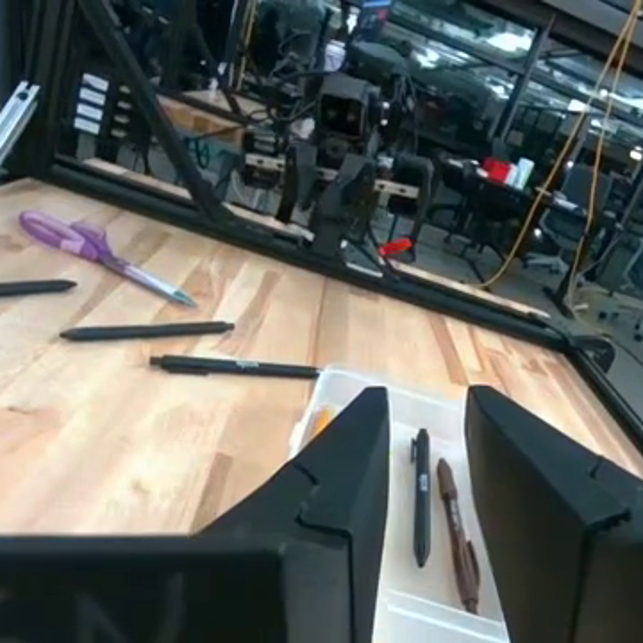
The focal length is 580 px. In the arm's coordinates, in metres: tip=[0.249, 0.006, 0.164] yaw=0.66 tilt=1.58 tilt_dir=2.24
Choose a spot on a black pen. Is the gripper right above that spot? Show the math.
Black pen: pixel (420, 443)
Going straight down, the gripper lands: below the picture
Gap right in the picture ≈ 0.074 m
Gap up in the picture ≈ 0.294 m
Picture right, in the arm's axes = (cos(yaw), sin(yaw)) = (cos(0.66), sin(0.66)) = (0.790, 0.613)
Picture up, in the arm's axes = (-sin(yaw), cos(yaw)) = (-0.613, 0.790)
Move = gap right × picture right + gap up × picture up = 0.074 × (0.790, 0.613) + 0.294 × (-0.613, 0.790) = (-0.122, 0.278) m
Target = tip + move = (0.249, 0.006) + (-0.122, 0.278) = (0.127, 0.284) m
Distance to move = √((-0.122)² + 0.278²) = 0.304 m
Lined up (within 0.02 m)? 0.304 ≥ 0.02, so no
